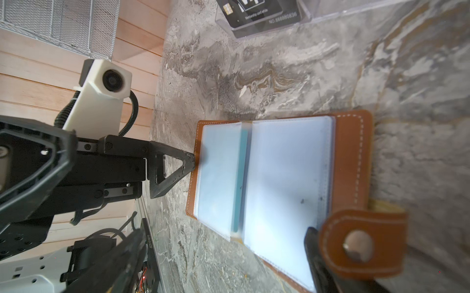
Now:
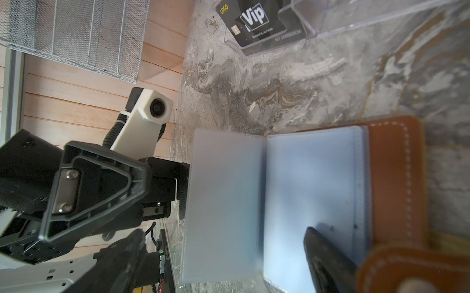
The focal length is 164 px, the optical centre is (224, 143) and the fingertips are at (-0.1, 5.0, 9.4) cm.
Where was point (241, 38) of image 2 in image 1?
[232, 19]
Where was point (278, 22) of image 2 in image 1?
[274, 3]
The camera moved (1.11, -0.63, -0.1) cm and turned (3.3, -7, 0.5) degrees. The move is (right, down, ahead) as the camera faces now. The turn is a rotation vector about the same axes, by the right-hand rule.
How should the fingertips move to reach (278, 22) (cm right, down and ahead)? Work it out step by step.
In image 1: (274, 3)
Lens distortion: small
Without the rotation = (274, 3) rotated by (-3.3, 7, -0.5) degrees = (293, 12)
Disparity in x = 293 - 278 = 15 px
Pixels from centre = 293 - 224 = 69 px
Depth = (focal length · move right - pixels from centre · move ahead) / disparity = (164 · 1.11 - 69 · (-0.1)) / 15 = (182.04 - (-6.9)) / 15 = 188.94 / 15 = 12.6 cm
Right of the camera ≈ 4.2 cm
Down from the camera ≈ -8.8 cm
Offset = (right, down, depth) - fingertips = (4.2, -8.8, 12.6) - (-0.1, 5.0, 9.4) = (4.3, -13.8, 3.2) cm
Between the fingers? no
